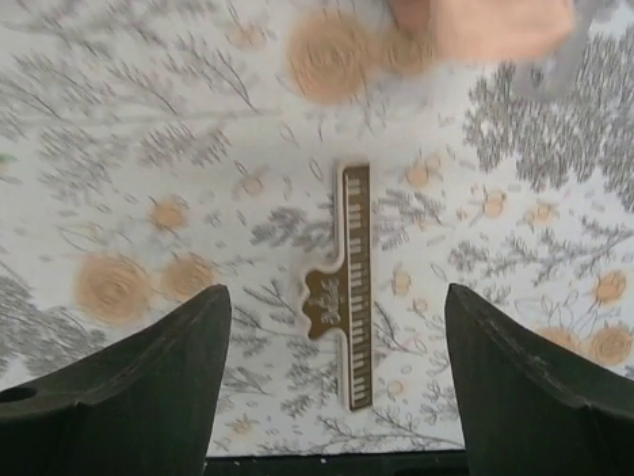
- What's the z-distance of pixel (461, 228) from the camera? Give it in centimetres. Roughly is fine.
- Roughly 30 centimeters.
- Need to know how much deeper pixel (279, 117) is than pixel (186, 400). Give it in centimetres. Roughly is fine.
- I'd say 17 centimeters.
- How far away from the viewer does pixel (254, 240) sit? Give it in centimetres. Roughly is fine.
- About 30 centimeters.
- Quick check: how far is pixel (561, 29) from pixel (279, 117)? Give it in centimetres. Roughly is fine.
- Just about 15 centimeters.
